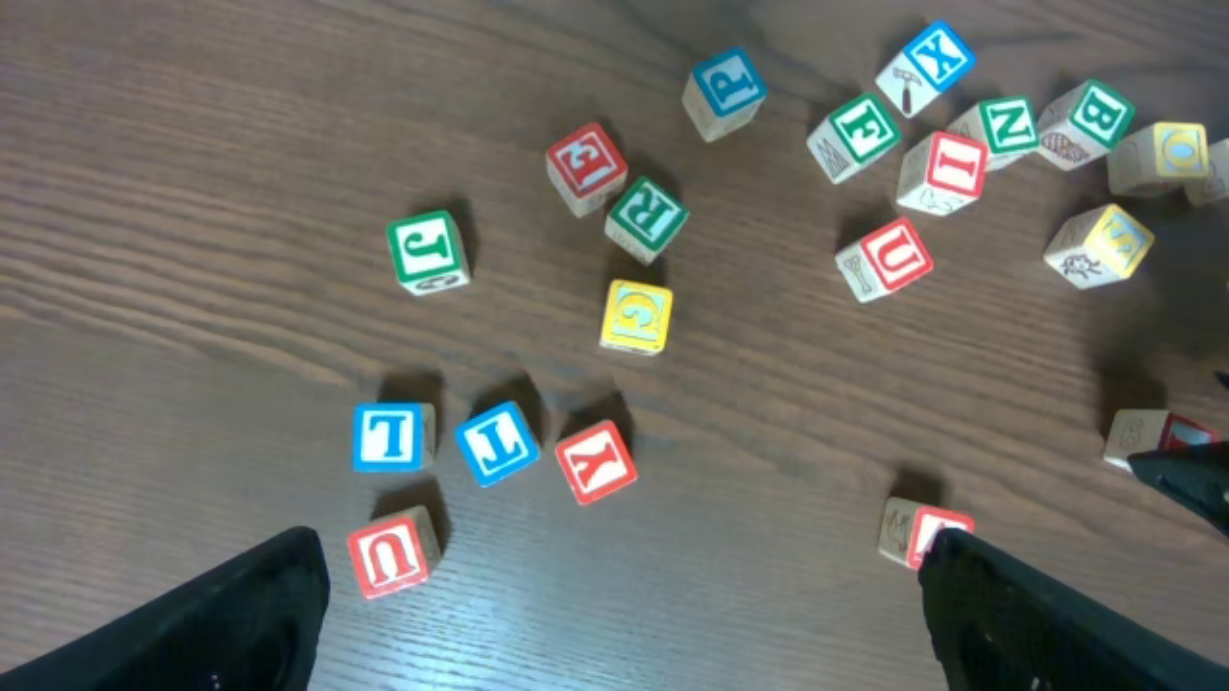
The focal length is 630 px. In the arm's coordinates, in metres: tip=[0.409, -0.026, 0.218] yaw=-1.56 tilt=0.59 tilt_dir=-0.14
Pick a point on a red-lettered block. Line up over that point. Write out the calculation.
Red-lettered block: at (596, 459)
Going straight down, the gripper lands at: (573, 471)
Error right in the image ~ 0.010 m
Error up in the image ~ 0.006 m
Image right, in the arm's axes = (cos(yaw), sin(yaw)) = (cos(-1.56), sin(-1.56)) = (0.011, -1.000)
Image up, in the arm's axes = (-sin(yaw), cos(yaw)) = (1.000, 0.011)
Move = error right * image right + error up * image up = 0.010 * (0.011, -1.000) + 0.006 * (1.000, 0.011) = (0.006, -0.010) m
New position = tip + move = (0.409, -0.026) + (0.006, -0.010) = (0.415, -0.036) m
Length of the move = sqrt(0.006**2 + (-0.010)**2) = 0.012 m
Lined up before moving (within 0.02 m)? 0.012 < 0.02, so yes
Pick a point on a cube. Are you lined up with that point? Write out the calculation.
Cube: at (855, 135)
Going straight down, the gripper lands at: (573, 471)
Error right in the image ~ 0.137 m
Error up in the image ~ 0.167 m
Image right, in the arm's axes = (cos(yaw), sin(yaw)) = (cos(-1.56), sin(-1.56)) = (0.011, -1.000)
Image up, in the arm's axes = (-sin(yaw), cos(yaw)) = (1.000, 0.011)
Move = error right * image right + error up * image up = 0.137 * (0.011, -1.000) + 0.167 * (1.000, 0.011) = (0.169, -0.135) m
New position = tip + move = (0.409, -0.026) + (0.169, -0.135) = (0.578, -0.161) m
Length of the move = sqrt(0.169**2 + (-0.135)**2) = 0.216 m
Lined up (within 0.02 m)? 0.216 >= 0.02, so no
